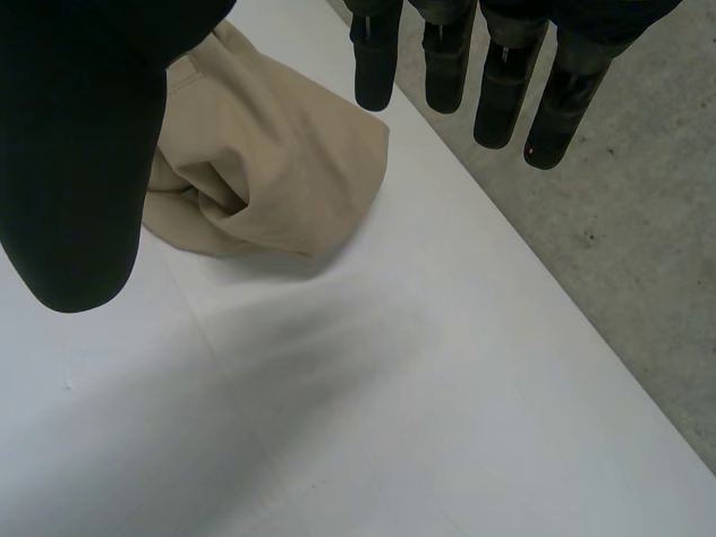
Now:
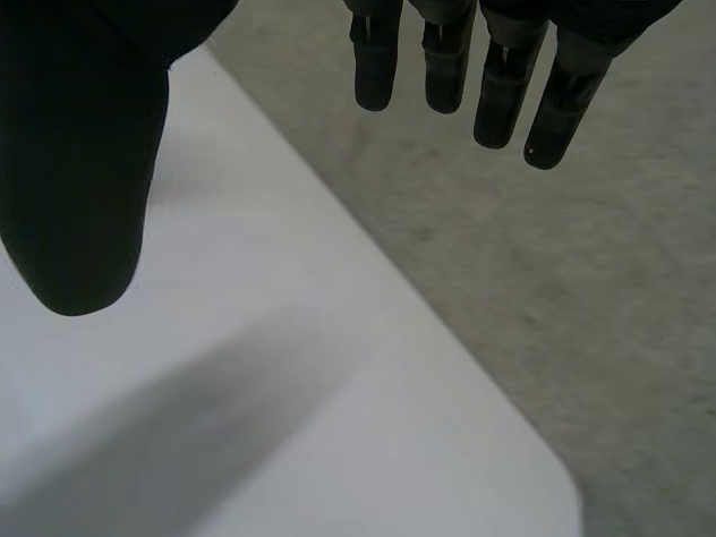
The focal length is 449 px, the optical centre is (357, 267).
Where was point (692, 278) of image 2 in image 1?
out of view
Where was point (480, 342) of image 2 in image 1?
[651, 367]
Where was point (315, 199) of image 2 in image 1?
[469, 199]
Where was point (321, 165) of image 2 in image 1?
[476, 164]
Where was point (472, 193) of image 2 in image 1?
[656, 196]
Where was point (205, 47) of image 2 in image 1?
hidden
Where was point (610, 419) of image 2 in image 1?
out of view
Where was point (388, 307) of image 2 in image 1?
[545, 317]
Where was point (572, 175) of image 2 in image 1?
out of view
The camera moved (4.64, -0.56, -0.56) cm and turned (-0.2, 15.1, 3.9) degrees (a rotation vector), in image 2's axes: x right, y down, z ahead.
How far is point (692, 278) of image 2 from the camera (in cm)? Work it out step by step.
Same point in image 1: out of view, so can't triangulate
Estimated depth: about 55.6 cm
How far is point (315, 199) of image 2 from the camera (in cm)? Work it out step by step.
Same point in image 1: (469, 199)
Lens distortion: small
With the camera's turn undone = (469, 199) rotated by (0.2, -15.1, -3.9) degrees = (344, 196)
Disparity in x = 344 - 315 = 29 px
Pixels from centre = 344 - 357 = -13 px
Depth = (focal length * move right - pixels from centre * move ahead) / disparity = (449 * 4.64 - (-13) * (-0.56)) / 29 = (2083.36 - 7.28) / 29 = 2076.08 / 29 = 71.6 cm
